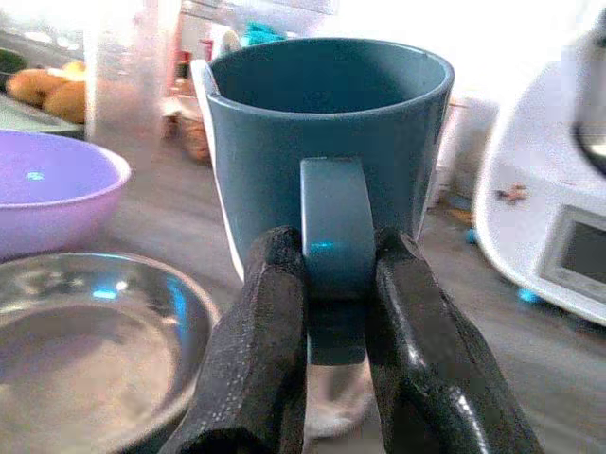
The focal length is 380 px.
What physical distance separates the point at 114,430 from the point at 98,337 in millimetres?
63

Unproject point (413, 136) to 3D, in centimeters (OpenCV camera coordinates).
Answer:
(3.0, -2.3, 10.2)

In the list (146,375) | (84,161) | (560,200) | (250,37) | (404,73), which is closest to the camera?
(404,73)

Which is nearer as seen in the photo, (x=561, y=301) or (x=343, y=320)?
(x=343, y=320)

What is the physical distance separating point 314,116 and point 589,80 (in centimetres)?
46.7

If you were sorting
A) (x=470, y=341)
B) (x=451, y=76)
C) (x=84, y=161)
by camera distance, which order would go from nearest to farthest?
(x=470, y=341) → (x=451, y=76) → (x=84, y=161)

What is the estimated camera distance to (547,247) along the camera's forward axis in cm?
34.8

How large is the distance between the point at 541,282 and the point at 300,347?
356 millimetres

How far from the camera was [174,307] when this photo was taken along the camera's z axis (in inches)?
8.65

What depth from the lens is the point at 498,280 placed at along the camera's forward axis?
15.04 inches

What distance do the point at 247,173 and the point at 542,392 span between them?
0.843 feet

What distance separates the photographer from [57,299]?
216 mm

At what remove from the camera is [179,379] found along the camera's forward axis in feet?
0.60

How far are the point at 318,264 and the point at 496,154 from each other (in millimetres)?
382

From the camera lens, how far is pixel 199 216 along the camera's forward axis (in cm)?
37.0

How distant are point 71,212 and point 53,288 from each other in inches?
1.76

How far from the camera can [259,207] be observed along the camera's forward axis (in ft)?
0.37

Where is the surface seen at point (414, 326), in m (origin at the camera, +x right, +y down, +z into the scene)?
(0.018, 0.017, 0.061)

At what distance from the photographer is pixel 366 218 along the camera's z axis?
0.08 m

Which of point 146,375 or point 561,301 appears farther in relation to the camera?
point 561,301

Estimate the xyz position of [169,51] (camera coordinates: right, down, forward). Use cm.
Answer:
(-14.1, -18.2, 41.0)

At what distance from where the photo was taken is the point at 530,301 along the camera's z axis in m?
0.35

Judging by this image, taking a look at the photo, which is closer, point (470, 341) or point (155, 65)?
point (470, 341)
